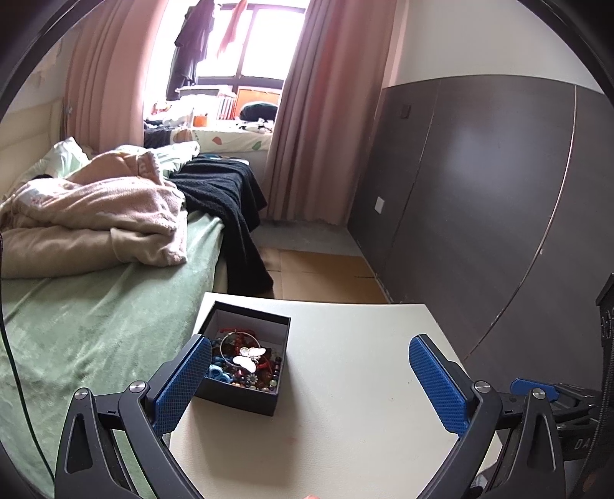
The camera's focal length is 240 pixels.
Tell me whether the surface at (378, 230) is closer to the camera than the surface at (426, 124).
No.

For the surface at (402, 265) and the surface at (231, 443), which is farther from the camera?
The surface at (402, 265).

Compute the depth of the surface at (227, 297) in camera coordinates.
Approximately 364 millimetres.

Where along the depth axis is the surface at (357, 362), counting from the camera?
Approximately 309 millimetres.

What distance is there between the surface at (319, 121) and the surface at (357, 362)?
Approximately 1449 millimetres.

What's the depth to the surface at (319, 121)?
Approximately 1300 millimetres.

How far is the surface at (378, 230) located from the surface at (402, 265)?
Approximately 333 millimetres.

